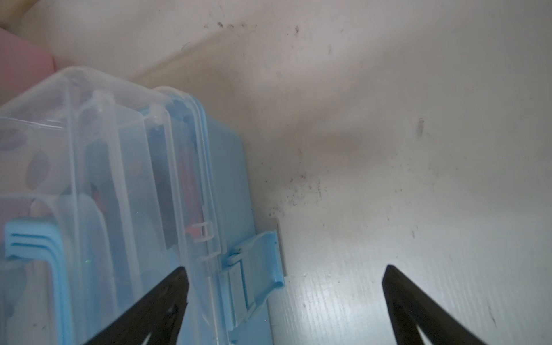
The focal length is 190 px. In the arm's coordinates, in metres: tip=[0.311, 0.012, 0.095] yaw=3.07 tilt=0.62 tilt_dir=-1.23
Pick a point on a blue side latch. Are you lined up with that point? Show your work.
Blue side latch: pixel (260, 260)
Spot straight below the gripper: (304, 239)
Offset right in the picture ~ -0.035 m
Offset up in the picture ~ -0.014 m
Picture right, in the arm's axes = (cos(yaw), sin(yaw)) = (cos(3.07), sin(3.07)) = (-0.997, 0.072)
Picture up, in the arm's axes = (-sin(yaw), cos(yaw)) = (-0.072, -0.997)
Move = offset right * picture right + offset up * picture up = -0.035 * (-0.997, 0.072) + (-0.014) * (-0.072, -0.997) = (0.036, 0.011) m
Goal = tip + move = (0.311, 0.012) + (0.036, 0.011) = (0.347, 0.023) m
Length of the move = sqrt(0.036**2 + 0.011**2) = 0.038 m
Lined up (within 0.02 m)? 0.038 >= 0.02, so no
